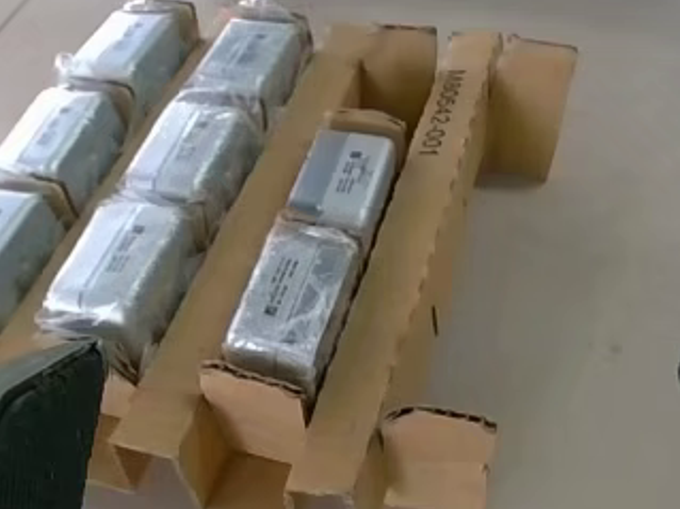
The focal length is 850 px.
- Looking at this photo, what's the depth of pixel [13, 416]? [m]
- roughly 0.073 metres
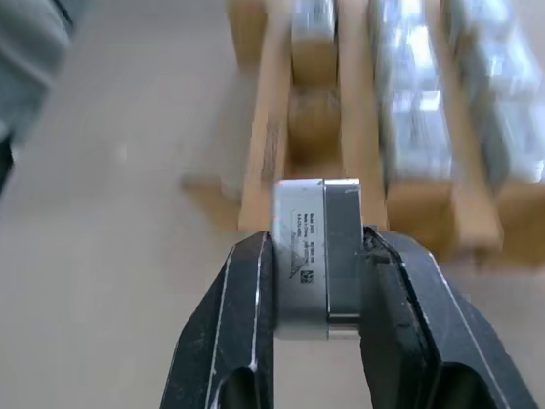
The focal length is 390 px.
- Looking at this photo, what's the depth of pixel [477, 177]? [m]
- roughly 0.157 metres
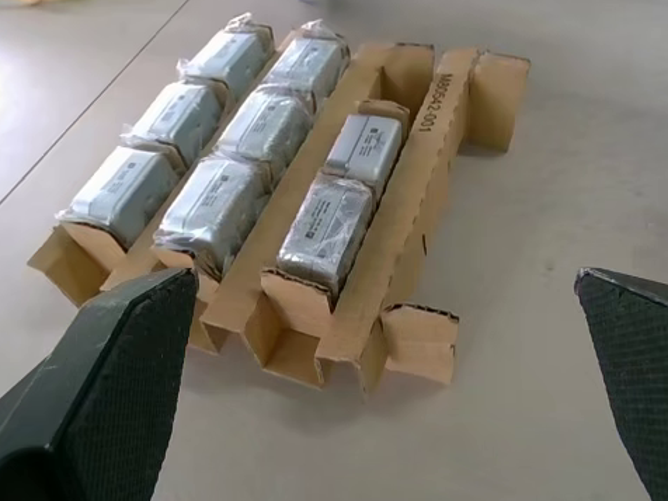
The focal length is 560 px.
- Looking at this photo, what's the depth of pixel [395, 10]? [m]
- roughly 0.361 metres
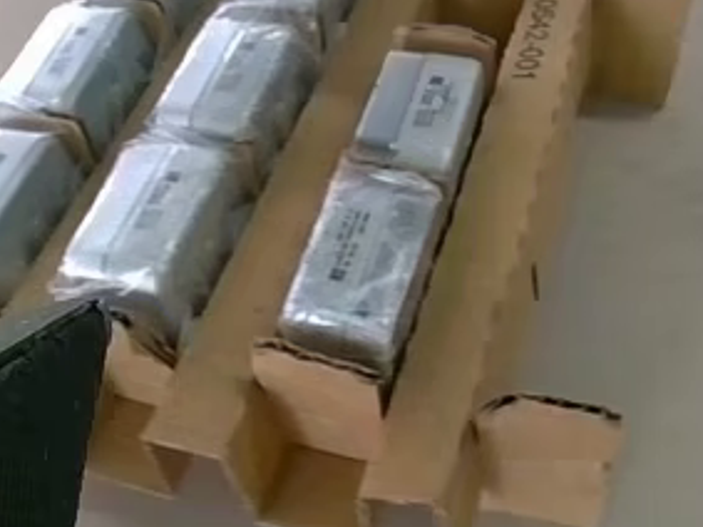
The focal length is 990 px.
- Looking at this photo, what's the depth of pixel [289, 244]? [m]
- roughly 0.208 metres
